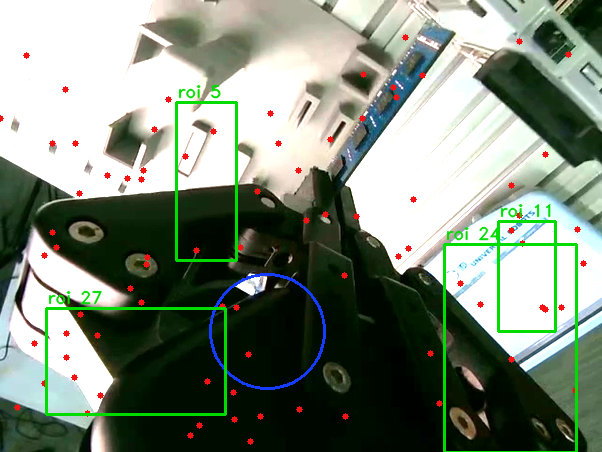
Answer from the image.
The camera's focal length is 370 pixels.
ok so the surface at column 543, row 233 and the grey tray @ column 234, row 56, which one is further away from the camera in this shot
surface at column 543, row 233

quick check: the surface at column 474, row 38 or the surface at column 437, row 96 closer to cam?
surface at column 474, row 38

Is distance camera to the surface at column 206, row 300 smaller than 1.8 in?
No.

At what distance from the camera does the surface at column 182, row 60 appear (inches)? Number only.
8.0

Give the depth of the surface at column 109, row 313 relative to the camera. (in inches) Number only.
2.8

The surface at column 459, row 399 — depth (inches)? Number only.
2.9

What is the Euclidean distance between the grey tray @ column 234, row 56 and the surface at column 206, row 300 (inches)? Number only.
10.3

